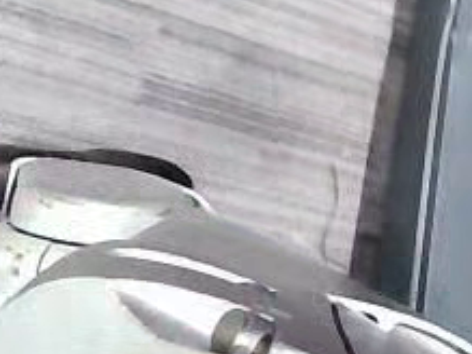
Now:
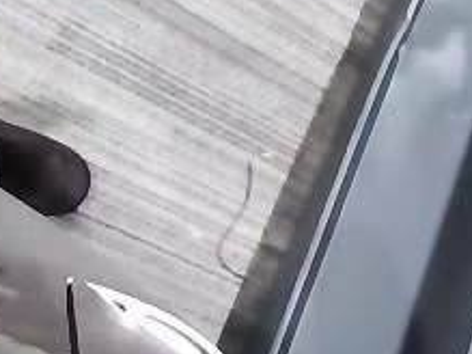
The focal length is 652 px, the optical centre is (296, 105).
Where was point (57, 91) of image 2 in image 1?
[154, 139]
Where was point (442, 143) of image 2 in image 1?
out of view
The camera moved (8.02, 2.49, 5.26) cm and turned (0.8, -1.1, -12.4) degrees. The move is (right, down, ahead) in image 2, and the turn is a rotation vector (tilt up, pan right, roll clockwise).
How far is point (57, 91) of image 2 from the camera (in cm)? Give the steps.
Match in image 1: (154, 139)
Lens distortion: small
With the camera's turn undone = (154, 139) rotated by (-0.8, 1.1, 12.4) degrees = (162, 118)
Disparity in x = 162 - 57 = 105 px
Pixels from centre = 162 - 296 = -134 px
Depth = (focal length * move right - pixels from centre * move ahead) / disparity = (652 * 8.02 - (-134) * 5.26) / 105 = (5229.04 - (-704.84)) / 105 = 5933.88 / 105 = 56.5 cm
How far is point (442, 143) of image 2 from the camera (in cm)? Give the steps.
Match in image 1: out of view, so can't triangulate
Depth by eye ~ 56.8 cm
